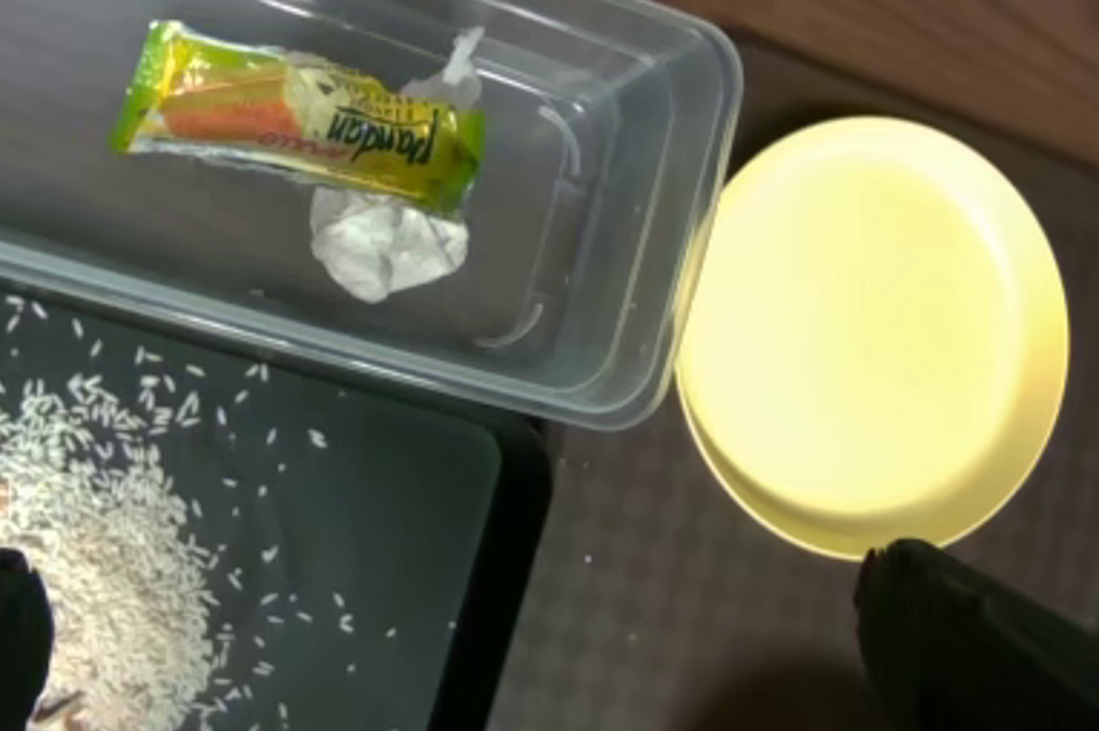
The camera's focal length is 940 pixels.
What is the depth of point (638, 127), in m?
0.36
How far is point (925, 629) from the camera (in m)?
0.09
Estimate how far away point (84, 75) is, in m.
0.36
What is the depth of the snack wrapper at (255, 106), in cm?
35.4
